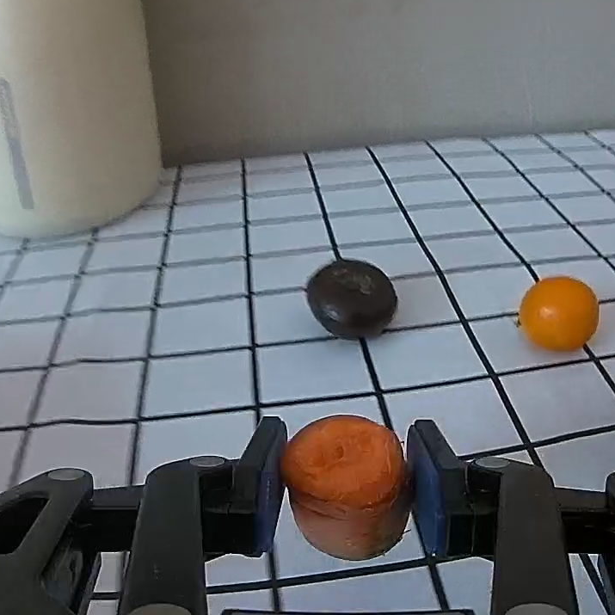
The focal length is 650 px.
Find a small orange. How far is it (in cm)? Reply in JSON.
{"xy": [556, 316], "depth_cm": 25.3}
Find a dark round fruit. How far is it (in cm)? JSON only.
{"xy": [351, 297], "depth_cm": 26.8}
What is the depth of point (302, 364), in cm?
26.5
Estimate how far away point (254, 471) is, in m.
0.110
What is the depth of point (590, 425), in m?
0.227
